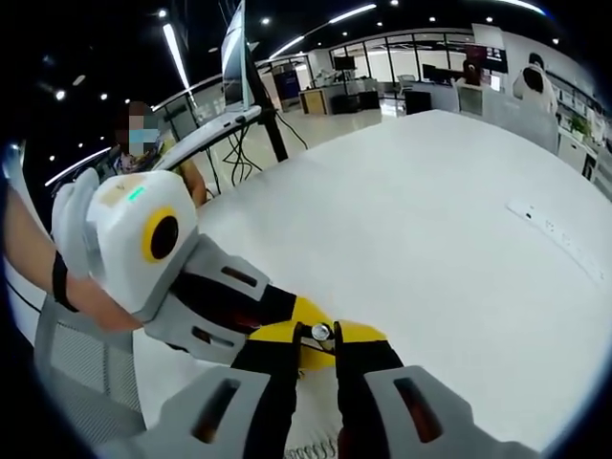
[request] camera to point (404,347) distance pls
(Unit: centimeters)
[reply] Somewhere near 13.3cm.
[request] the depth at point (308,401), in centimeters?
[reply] It's 11.8cm away.
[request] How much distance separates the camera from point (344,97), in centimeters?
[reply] 388.5cm, roughly.
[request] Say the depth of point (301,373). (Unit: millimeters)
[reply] Roughly 136mm from the viewpoint.
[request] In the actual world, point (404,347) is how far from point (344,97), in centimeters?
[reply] Just about 502.0cm.
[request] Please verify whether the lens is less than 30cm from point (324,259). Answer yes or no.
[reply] yes
